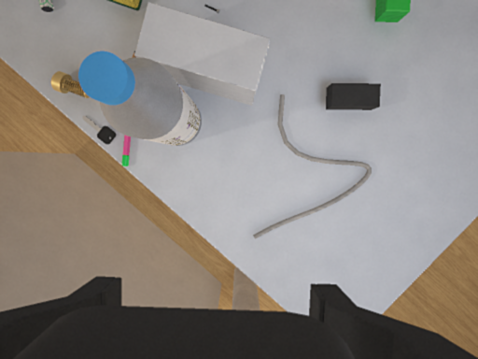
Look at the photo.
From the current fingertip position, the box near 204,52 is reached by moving 0.027 metres left, 0.169 metres up and 0.178 metres forward.
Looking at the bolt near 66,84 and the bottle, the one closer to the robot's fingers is the bottle.
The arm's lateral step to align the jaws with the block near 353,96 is 0.148 metres right.
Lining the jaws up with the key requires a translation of 0.172 metres left and 0.097 metres up.
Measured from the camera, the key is 0.378 metres away.
